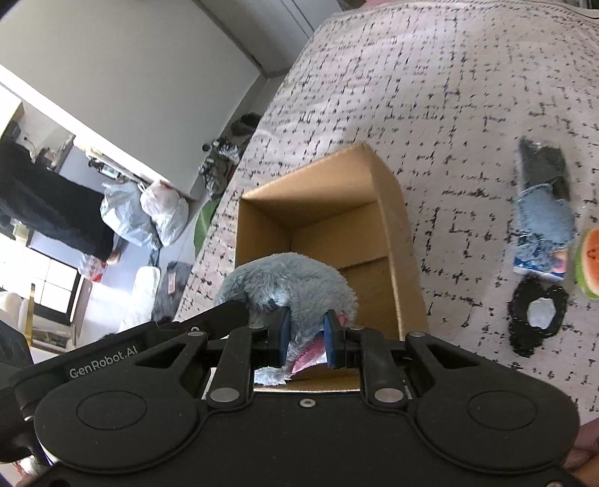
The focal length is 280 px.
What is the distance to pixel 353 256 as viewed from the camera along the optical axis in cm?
29.9

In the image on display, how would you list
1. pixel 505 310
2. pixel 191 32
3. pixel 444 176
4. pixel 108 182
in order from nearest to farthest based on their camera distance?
pixel 505 310, pixel 444 176, pixel 191 32, pixel 108 182

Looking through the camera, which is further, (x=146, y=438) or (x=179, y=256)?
(x=179, y=256)

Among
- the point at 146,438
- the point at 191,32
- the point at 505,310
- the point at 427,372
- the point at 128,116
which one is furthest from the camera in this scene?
the point at 191,32

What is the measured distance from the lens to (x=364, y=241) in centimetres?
29.8

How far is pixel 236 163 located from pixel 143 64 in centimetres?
72.5

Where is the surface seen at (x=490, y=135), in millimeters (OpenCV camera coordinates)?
(211, -128, 252)

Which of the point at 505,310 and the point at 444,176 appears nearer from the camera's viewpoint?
the point at 505,310

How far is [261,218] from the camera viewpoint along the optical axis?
32.3 cm

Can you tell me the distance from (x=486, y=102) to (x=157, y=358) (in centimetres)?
39.7

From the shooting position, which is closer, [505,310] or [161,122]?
[505,310]

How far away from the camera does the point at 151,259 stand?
4.688 feet

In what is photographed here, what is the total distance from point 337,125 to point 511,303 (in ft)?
1.10

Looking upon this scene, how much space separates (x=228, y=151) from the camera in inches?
49.93

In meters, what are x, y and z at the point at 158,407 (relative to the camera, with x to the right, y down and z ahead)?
(-0.032, 0.034, 0.046)

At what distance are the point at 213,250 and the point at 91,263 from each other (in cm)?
204.2

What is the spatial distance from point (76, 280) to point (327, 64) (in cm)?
294.2

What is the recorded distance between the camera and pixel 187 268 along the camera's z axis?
123.1 centimetres

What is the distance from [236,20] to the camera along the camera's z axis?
3.749 feet

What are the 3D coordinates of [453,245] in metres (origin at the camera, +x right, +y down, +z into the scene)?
(0.143, -0.002, 0.248)

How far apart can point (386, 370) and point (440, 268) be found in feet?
0.69

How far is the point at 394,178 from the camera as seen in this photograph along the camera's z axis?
265 mm

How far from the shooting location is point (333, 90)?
1.420 feet
